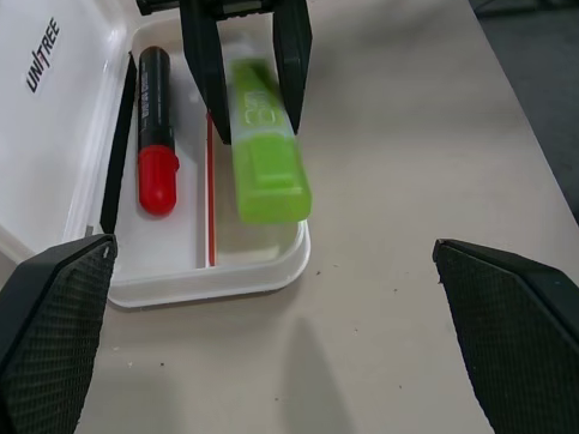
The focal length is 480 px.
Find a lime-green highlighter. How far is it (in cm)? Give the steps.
Location: (266, 146)
Endpoints: (231, 143), (294, 137)
Size in pixels = sqrt((294 - 231)^2 + (143 - 137)^2) = 63 px
Real size ≈ 2.4 cm
Distance from the camera = focal length * real size / size in pixels = 480 * 2.4 / 63 = 18.3 cm
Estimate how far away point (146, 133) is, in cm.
22.5
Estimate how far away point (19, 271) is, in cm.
7.6
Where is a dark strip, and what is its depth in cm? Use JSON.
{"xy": [119, 138], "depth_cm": 23.7}
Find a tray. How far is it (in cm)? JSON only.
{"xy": [223, 276], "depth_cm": 17.3}
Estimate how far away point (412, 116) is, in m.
0.229
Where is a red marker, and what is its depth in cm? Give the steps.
Location: (156, 127)
Endpoints: (138, 131), (172, 131)
Size in pixels = 172 - 138 = 34 px
Real size ≈ 1.6 cm
Distance from the camera = focal length * real size / size in pixels = 480 * 1.6 / 34 = 22.6 cm
